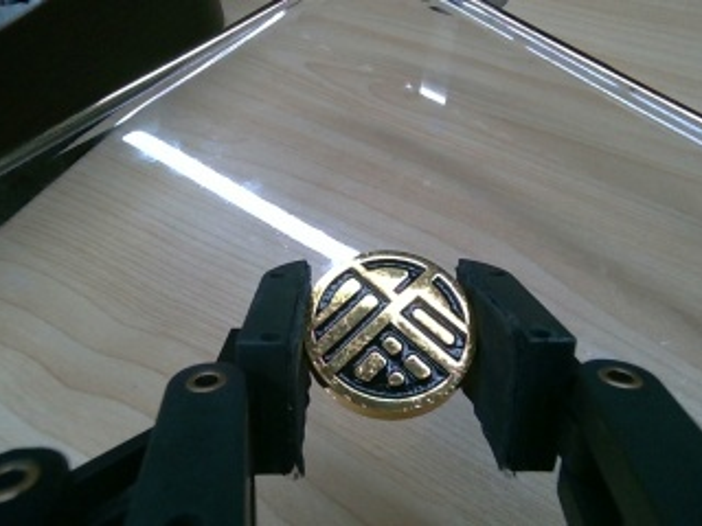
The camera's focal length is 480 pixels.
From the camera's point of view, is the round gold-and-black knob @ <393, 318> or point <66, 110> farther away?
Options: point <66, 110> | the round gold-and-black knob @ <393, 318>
point <66, 110>
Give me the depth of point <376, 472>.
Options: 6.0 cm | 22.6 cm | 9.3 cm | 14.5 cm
14.5 cm
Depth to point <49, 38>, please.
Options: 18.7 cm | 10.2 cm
18.7 cm
